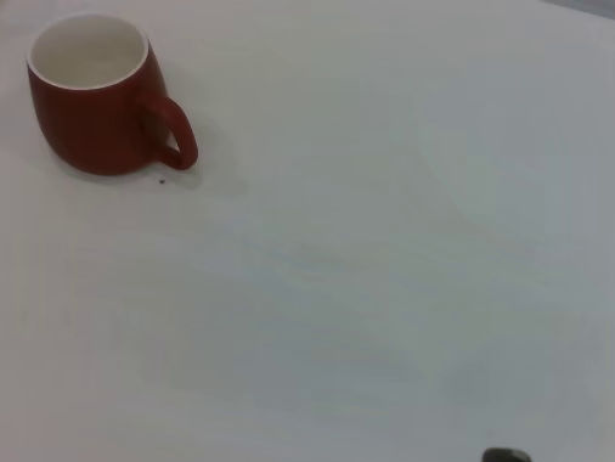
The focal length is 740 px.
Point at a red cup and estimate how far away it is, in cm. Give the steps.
Position in the image: (99, 116)
Edges: (43, 134), (161, 75)
Apparent size = √((161 − 43)² + (134 − 75)²) = 132 px
Physical size ≈ 9.5 cm
Distance from the camera = focal length × physical size / apparent size = 740 × 9.5 / 132 = 53.3 cm
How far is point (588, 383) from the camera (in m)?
0.515
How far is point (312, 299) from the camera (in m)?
0.529
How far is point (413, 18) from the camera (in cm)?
69.2
